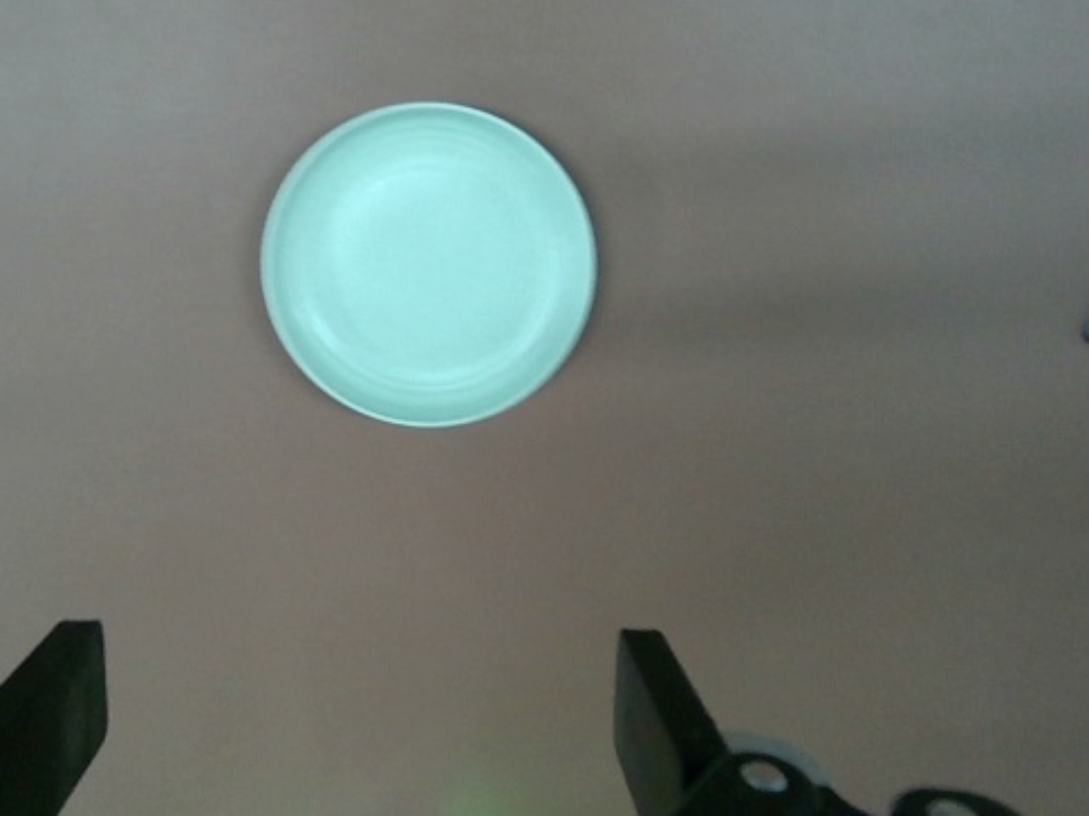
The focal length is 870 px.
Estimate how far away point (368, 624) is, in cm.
62.5
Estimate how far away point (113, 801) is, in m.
0.672
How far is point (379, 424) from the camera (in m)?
0.584
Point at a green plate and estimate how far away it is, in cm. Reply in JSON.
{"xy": [426, 245], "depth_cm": 54.6}
